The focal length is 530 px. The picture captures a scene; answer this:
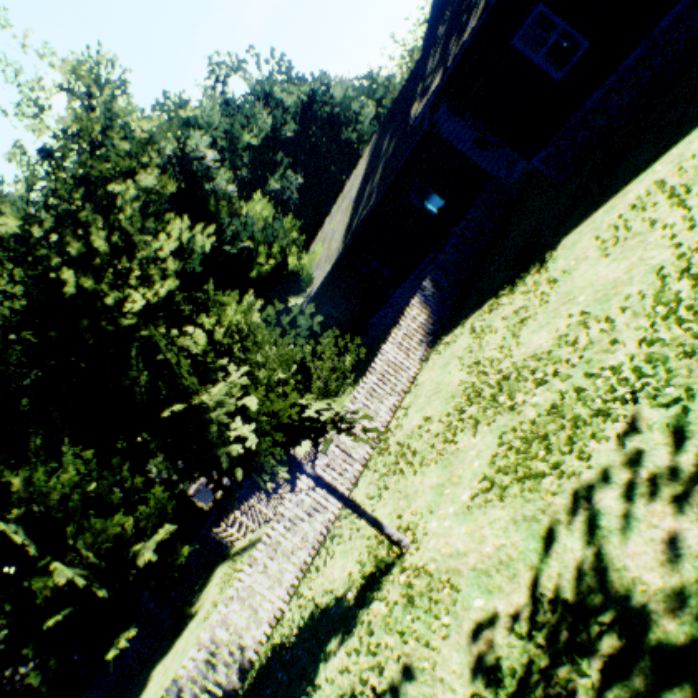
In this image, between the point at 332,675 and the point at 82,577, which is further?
the point at 82,577

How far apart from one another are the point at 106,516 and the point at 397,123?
851 inches

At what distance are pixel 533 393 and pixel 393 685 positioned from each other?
437 centimetres

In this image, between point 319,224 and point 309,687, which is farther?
point 319,224

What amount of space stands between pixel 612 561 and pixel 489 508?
6.87 feet

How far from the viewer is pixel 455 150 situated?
21570mm

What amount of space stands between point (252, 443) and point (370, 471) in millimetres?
6748

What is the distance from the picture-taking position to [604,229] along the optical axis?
1041cm

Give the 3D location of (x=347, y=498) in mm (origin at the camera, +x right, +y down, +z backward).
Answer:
(-43, 2280, -7903)

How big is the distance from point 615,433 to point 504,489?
65.0 inches

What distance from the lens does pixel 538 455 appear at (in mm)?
6478

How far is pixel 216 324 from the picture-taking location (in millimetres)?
7263

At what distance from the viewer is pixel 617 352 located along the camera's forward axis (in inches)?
269

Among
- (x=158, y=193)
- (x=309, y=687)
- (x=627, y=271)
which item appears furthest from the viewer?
(x=158, y=193)

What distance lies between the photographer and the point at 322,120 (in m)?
41.2

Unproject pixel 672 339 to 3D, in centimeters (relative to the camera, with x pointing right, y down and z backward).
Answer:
(333, -7, -585)

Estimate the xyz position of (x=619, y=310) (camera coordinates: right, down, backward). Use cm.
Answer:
(362, -48, -758)

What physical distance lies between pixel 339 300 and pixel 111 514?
16.1m

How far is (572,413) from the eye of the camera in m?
6.65

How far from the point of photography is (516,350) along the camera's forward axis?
32.7 feet

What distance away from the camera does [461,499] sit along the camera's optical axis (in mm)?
7611

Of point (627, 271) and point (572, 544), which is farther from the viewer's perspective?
point (627, 271)

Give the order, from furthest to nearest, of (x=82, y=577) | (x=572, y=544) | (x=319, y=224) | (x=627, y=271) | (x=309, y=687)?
(x=319, y=224), (x=82, y=577), (x=627, y=271), (x=309, y=687), (x=572, y=544)
